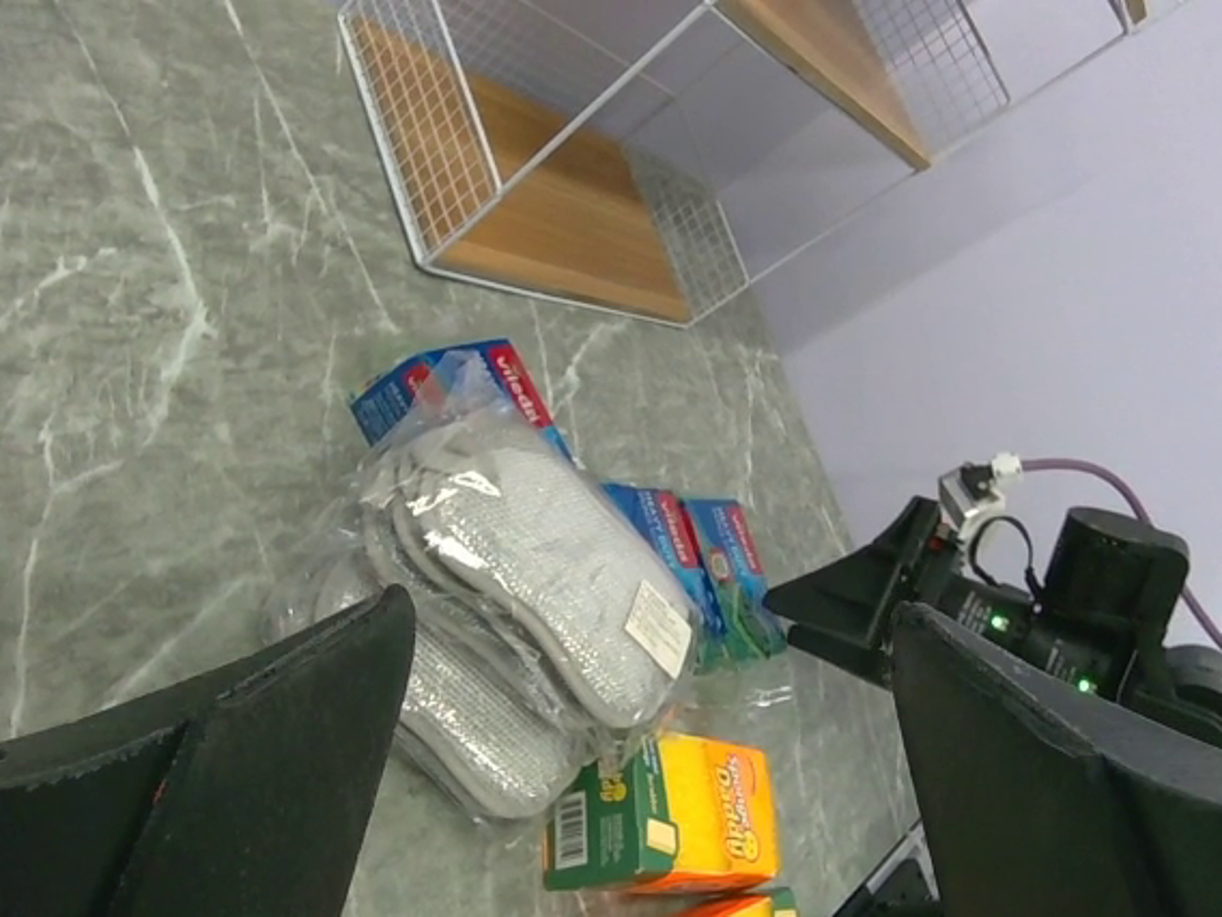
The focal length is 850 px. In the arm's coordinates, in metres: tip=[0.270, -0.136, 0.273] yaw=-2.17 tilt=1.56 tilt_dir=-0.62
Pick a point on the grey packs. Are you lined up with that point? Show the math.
Grey packs: pixel (513, 577)
Going straight down, the gripper lands at: (94, 878)
Offset right in the image ≈ 0.073 m
Offset up in the image ≈ 0.113 m
Image right, in the arm's axes = (cos(yaw), sin(yaw)) = (cos(-2.17), sin(-2.17)) = (-0.564, -0.826)
Image up, in the arm's axes = (-sin(yaw), cos(yaw)) = (0.826, -0.564)
Move = offset right · image right + offset up · image up = 0.073 · (-0.564, -0.826) + 0.113 · (0.826, -0.564) = (0.052, -0.124) m
Goal = tip + move = (0.270, -0.136) + (0.052, -0.124) = (0.322, -0.260) m
Length of the move = √(0.052² + (-0.124)²) = 0.134 m
Lined up (within 0.02 m)? 0.134 ≥ 0.02, so no
